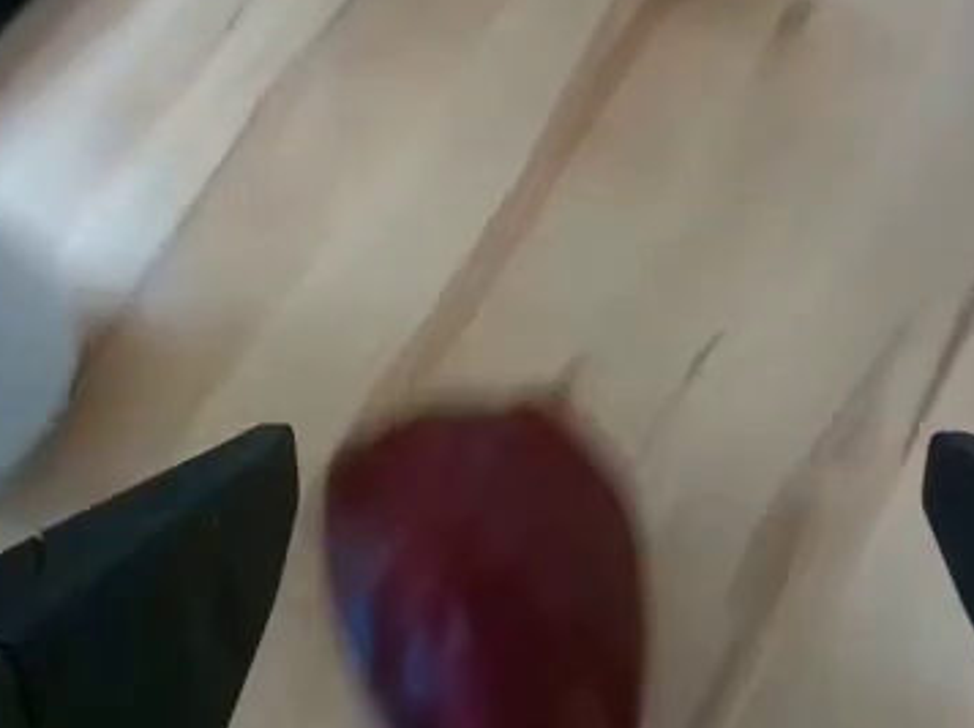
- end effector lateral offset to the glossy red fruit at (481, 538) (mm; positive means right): -21
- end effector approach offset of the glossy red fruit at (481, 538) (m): 0.049
